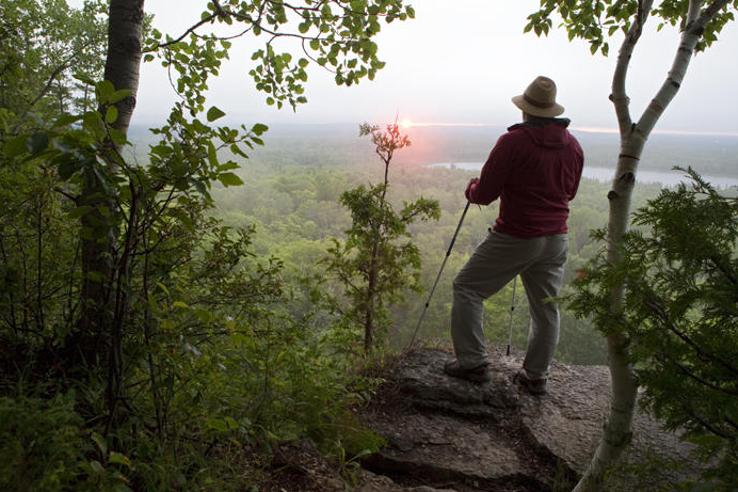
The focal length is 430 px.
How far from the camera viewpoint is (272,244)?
3822cm

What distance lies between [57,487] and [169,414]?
2.22ft

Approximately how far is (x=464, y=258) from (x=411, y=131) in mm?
39633

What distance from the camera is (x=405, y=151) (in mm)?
4620

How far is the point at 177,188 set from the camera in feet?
5.06

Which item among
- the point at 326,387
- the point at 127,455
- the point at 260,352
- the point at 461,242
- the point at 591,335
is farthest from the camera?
the point at 461,242

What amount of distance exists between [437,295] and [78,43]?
33295mm

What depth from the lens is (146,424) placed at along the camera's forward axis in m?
1.88

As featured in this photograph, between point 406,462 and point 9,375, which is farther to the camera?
point 406,462

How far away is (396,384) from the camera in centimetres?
395

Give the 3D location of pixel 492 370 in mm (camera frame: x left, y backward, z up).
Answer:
(-1192, -4154, -1203)

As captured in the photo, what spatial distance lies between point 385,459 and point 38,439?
2.34 metres

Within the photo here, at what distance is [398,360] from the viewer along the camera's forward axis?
173 inches

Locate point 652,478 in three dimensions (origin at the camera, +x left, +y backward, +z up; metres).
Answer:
(-1.70, -2.57, -1.39)

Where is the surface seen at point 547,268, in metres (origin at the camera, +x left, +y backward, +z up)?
(-1.51, -3.60, -0.19)

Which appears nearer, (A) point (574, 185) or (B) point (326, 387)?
(B) point (326, 387)

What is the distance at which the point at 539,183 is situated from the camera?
3.32 m

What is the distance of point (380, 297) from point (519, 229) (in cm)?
163

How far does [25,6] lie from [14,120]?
315 inches

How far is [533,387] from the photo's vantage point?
3.95 metres

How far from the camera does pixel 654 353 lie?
1610 millimetres

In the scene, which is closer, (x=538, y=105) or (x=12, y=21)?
(x=12, y=21)

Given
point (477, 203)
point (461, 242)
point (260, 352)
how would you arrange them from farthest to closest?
point (461, 242) > point (477, 203) > point (260, 352)
